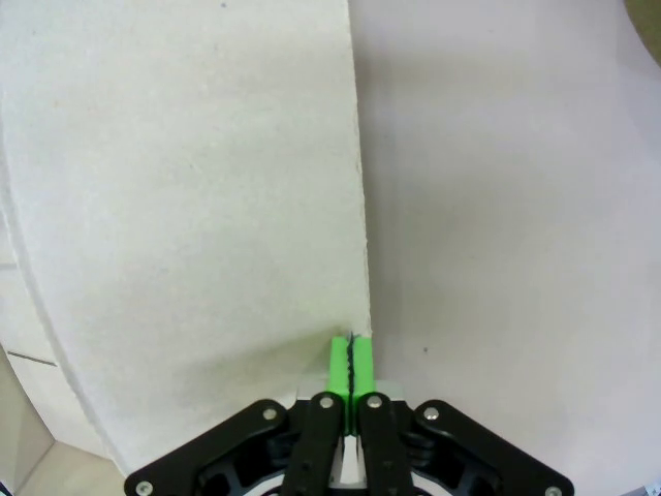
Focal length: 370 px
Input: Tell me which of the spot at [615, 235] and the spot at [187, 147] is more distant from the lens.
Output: The spot at [615, 235].
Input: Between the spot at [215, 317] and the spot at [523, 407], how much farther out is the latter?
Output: 7.6 cm.
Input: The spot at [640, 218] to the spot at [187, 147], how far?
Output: 22.4 cm.
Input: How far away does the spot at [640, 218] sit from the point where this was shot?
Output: 15.2 cm.
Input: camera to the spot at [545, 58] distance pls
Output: 13.2 cm.
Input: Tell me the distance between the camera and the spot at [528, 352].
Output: 19.0 cm.
